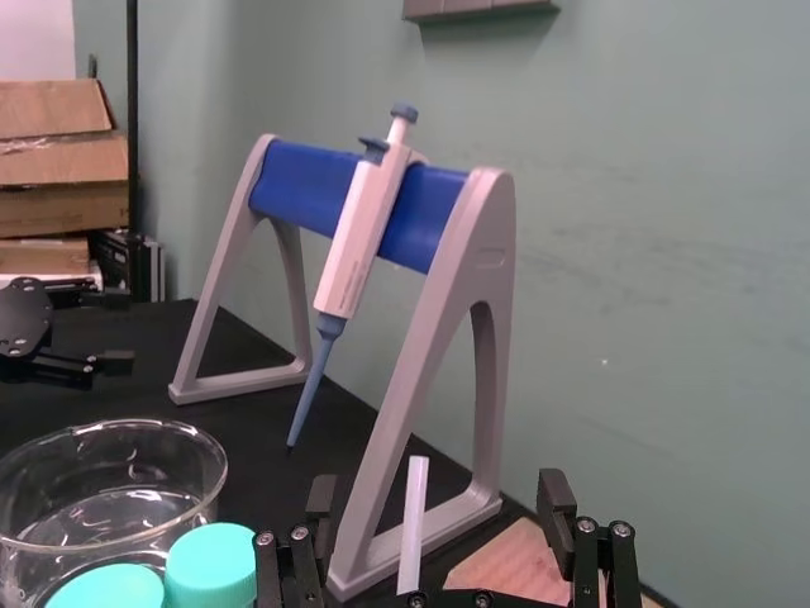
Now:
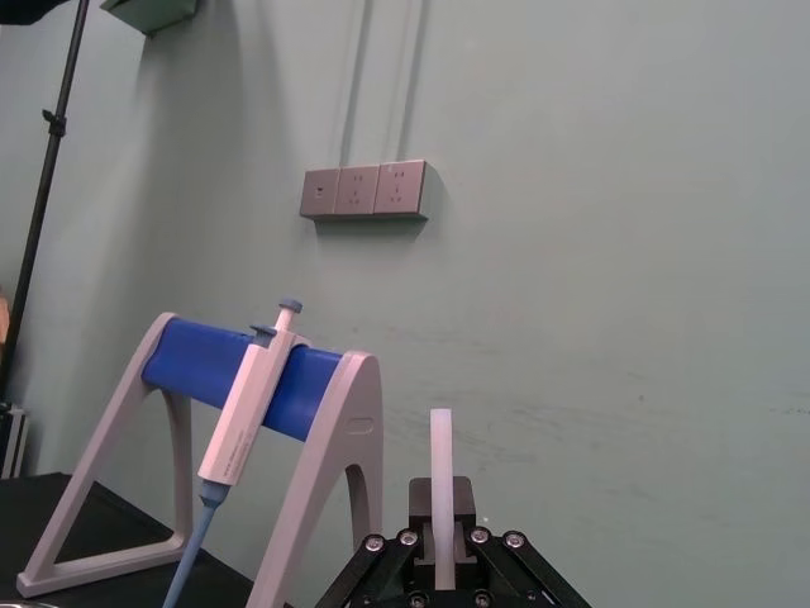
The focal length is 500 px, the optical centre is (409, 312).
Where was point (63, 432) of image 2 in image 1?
[192, 262]
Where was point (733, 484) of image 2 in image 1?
out of view
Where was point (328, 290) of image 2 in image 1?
[436, 110]
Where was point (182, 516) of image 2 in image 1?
[301, 342]
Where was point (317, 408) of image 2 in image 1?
[439, 236]
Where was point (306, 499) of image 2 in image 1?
[430, 337]
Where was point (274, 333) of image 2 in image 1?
[386, 148]
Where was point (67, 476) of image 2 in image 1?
[196, 302]
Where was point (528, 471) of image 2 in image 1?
[661, 315]
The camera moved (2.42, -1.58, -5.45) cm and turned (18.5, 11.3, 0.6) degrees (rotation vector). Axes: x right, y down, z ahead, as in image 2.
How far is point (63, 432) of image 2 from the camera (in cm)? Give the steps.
Match in image 1: (192, 262)
Lens distortion: small
Corrected for the turn = (192, 262) rotated by (-18.5, -11.3, -0.6) degrees = (55, 433)
Shift in x = 55 − 63 = -8 px, too small to triangulate
Depth ≈ 139.2 cm
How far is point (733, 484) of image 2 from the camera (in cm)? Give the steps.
Match in image 1: out of view, so can't triangulate
Depth ≈ 54.2 cm
